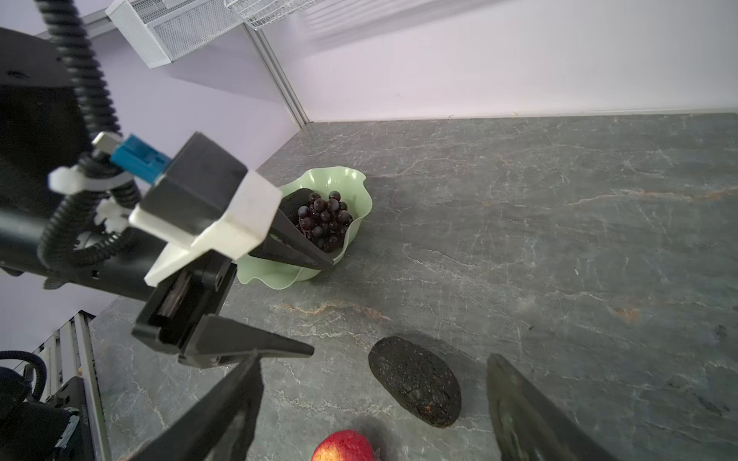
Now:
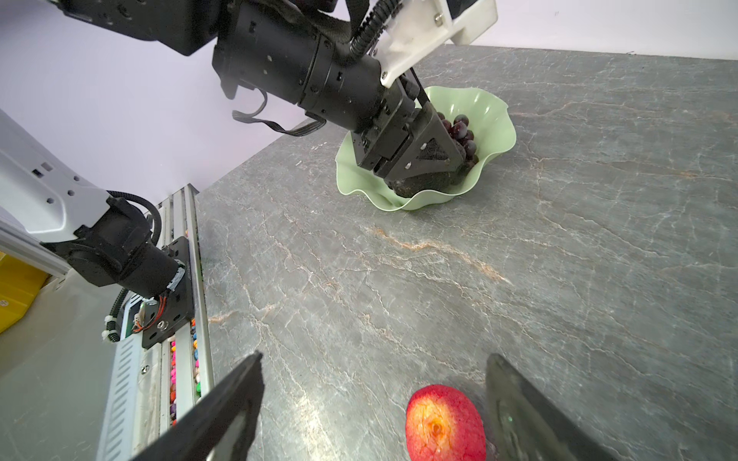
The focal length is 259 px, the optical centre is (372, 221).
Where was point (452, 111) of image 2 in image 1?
[329, 185]
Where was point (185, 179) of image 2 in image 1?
[74, 307]
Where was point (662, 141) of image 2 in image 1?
[471, 180]
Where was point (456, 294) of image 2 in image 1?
[352, 342]
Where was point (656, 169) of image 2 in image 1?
[469, 202]
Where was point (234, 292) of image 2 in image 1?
[144, 420]
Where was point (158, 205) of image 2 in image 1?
[39, 349]
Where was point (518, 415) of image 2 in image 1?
on the gripper
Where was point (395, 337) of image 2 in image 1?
[307, 403]
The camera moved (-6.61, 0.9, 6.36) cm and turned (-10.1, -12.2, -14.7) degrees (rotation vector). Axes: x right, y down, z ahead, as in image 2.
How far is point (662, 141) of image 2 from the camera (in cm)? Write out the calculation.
Same point in image 1: (471, 180)
Lens distortion: small
Without the rotation = (471, 180) rotated by (10.1, 12.2, 14.7) degrees = (561, 163)
Disparity in x = 561 − 662 = -101 px
Pixels from centre = 561 − 372 = 189 px
Depth = (focal length × move right − pixels from centre × move ahead) / disparity = (259 × (-6.61) − 189 × 6.36) / (-101) = (-1711.99 − 1202.04) / (-101) = -2914.03 / (-101) = 28.9 cm
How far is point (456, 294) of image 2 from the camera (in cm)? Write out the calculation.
Same point in image 1: (352, 342)
Lens distortion: small, but non-square pixels can throw off triangulation
Depth ≈ 25.5 cm
